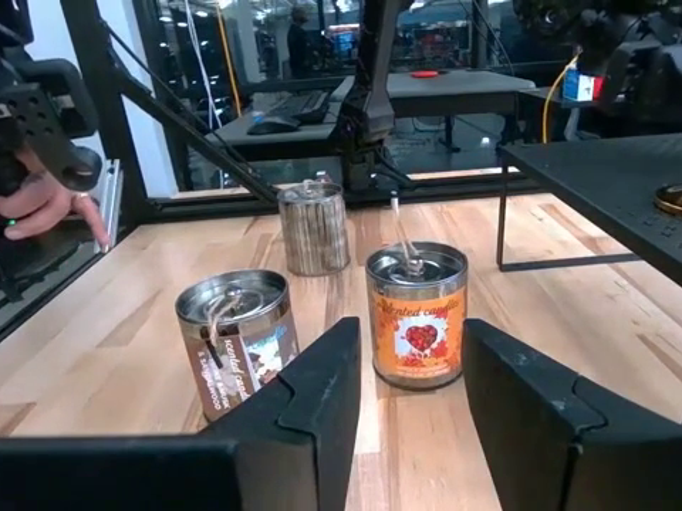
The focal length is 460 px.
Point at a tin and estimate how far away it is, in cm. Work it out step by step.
Location: (235, 317)
Edges: (187, 355), (293, 327)
Size in pixels = √((293 − 187)² + (355 − 327)²) = 110 px
Actual size ≈ 7.0 cm
Distance from the camera = focal length × actual size / size in pixels = 460 × 7.0 / 110 = 29.3 cm
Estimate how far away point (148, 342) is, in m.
0.441
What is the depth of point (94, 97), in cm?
68.7
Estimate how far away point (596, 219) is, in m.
0.286
